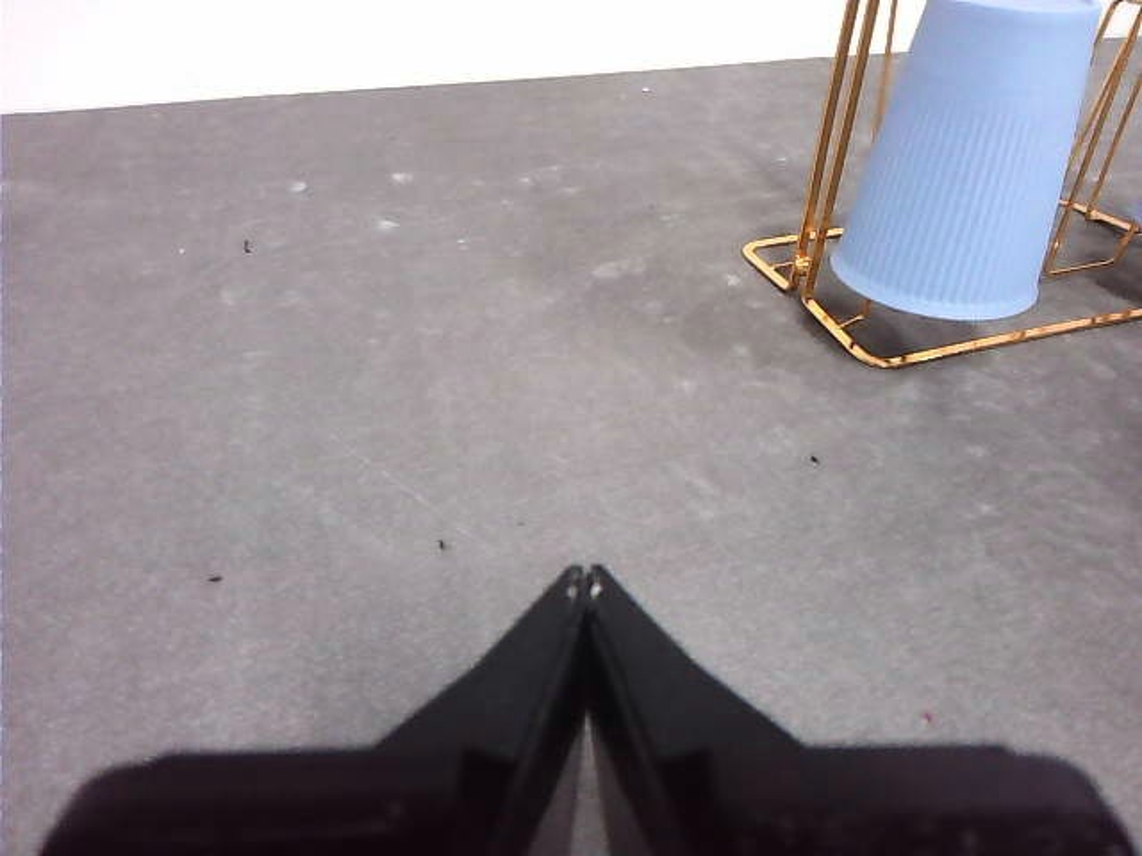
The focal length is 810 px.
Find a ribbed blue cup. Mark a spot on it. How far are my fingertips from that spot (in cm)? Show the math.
Where the fingertips would meet: pixel (584, 592), depth ≈ 13.3 cm
Ribbed blue cup: pixel (950, 223), depth ≈ 29.8 cm
Forward = object depth − fingertip depth = 29.8 − 13.3 = 16.5 cm
Right of the fingertips ≈ 13.4 cm
Down from the fingertips ≈ -10.2 cm
Straight-line distance = √(forward² + right² + down²) = √(16.5² + 13.4² + (-10.2)²) = 23.6 cm
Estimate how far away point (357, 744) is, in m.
0.218
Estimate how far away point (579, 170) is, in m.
0.539
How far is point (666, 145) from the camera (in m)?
0.578
